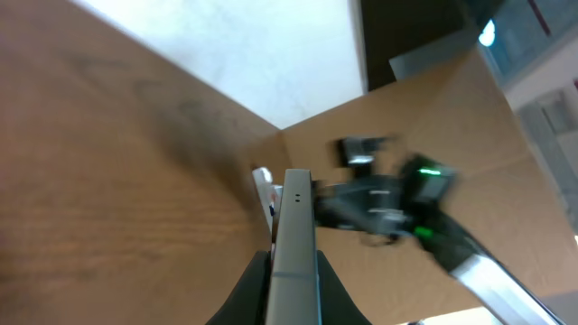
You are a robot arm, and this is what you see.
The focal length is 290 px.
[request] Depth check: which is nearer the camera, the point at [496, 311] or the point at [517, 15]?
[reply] The point at [496, 311]
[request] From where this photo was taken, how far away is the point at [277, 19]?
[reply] 553 mm
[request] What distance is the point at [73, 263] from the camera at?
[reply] 268 mm
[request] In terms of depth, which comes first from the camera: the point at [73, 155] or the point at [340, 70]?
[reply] The point at [73, 155]
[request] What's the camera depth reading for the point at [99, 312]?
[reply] 274 mm
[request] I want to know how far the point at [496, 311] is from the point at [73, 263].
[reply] 516 mm
